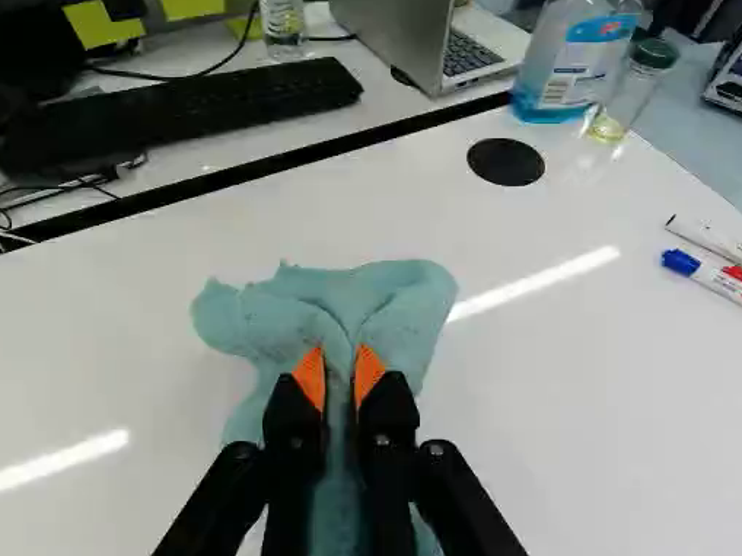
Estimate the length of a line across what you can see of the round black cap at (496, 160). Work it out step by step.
Actual size ≈ 9.4 cm
Edges: (466, 157), (546, 166)
Apparent size = √((546 - 466)² + (166 - 157)²) = 81 px
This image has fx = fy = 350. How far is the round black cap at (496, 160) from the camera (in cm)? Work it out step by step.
Depth = focal length · actual size / apparent size = 350 · 9.4 / 81 = 40.6 cm
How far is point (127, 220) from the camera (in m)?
0.38
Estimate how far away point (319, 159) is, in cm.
44.9
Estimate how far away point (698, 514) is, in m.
0.23
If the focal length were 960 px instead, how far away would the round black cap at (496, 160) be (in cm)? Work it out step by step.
Depth = focal length · actual size / apparent size = 960 · 9.4 / 81 = 111.4 cm
